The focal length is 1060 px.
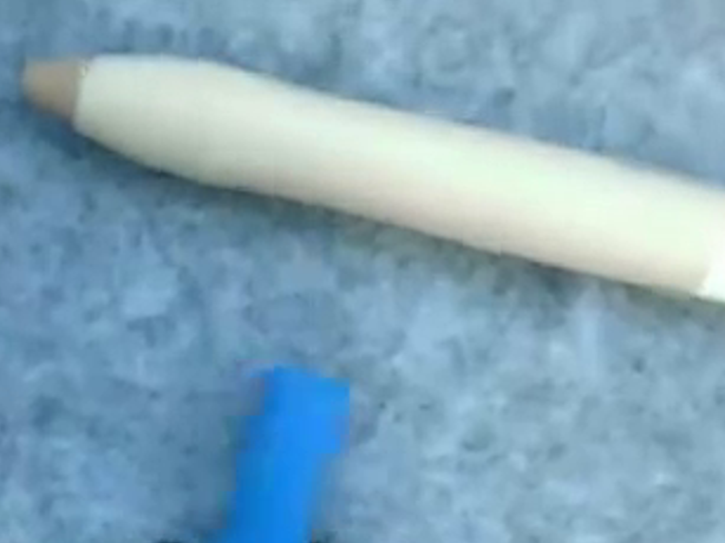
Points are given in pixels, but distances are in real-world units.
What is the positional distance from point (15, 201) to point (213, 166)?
0.072 ft

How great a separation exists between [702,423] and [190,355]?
55 mm

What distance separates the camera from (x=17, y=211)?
0.109m

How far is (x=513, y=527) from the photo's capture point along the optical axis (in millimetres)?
117

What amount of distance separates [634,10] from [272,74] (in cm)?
3.6

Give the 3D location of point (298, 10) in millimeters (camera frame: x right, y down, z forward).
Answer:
(-6, -26, 108)

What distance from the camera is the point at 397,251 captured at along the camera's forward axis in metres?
0.112

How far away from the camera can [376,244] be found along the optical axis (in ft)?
0.366

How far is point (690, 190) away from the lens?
0.349 ft

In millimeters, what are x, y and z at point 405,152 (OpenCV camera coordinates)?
(4, -11, 104)

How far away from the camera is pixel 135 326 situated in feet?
0.365

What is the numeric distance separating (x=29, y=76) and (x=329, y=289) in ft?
0.120

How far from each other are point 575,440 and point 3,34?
0.238 ft

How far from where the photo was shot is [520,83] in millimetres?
110

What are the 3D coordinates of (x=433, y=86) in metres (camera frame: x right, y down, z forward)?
(0.007, -0.018, 0.110)

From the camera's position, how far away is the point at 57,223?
0.358ft

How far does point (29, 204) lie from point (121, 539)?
0.038 meters

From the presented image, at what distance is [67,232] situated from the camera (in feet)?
0.359
